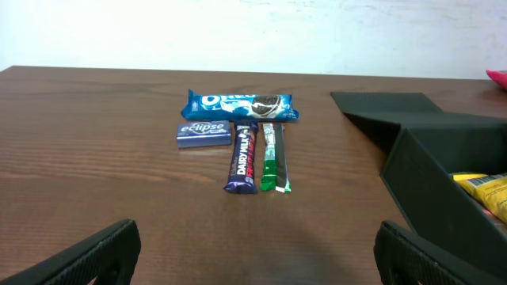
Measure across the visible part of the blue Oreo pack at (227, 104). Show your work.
Physical span: about 16.9 cm
Opposite edges: (187, 104), (292, 106)
Span in the image = sqrt((292 - 187)^2 + (106 - 104)^2) = 105 px
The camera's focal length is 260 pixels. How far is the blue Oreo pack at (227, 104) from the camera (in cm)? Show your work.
Distance from the camera = focal length * physical span / span in the image = 260 * 16.9 / 105 = 41.8 cm
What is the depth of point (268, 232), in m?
0.276
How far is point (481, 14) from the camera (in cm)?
55.6
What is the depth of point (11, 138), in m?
0.391
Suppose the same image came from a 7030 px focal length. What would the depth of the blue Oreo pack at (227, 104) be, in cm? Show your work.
Distance from the camera = focal length * physical span / span in the image = 7030 * 16.9 / 105 = 1131.5 cm
